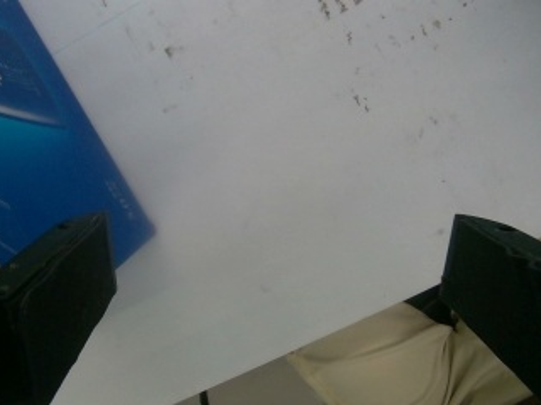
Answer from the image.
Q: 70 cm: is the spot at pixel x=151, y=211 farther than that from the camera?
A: no
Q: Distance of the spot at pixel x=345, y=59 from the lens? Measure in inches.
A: 10.7 in
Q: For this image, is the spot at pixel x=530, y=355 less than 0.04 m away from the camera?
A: no
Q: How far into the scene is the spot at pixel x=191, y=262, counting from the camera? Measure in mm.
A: 290 mm
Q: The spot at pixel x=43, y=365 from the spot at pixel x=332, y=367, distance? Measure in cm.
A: 41.6 cm
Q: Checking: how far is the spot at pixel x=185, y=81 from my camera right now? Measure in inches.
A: 10.5 in
